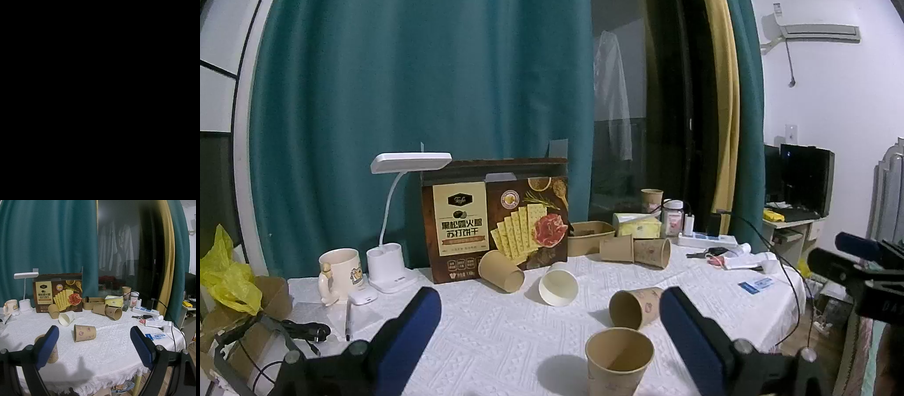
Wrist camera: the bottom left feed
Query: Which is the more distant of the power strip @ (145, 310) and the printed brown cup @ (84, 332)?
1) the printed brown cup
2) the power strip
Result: 2
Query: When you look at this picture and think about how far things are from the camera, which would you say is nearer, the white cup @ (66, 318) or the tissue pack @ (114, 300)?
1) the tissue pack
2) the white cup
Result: 2
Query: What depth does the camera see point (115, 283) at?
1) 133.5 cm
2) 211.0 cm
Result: 1
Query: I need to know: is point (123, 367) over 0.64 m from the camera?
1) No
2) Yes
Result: 1
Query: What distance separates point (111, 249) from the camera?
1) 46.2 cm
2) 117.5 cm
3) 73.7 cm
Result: 2
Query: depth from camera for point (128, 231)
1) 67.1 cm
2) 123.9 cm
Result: 2
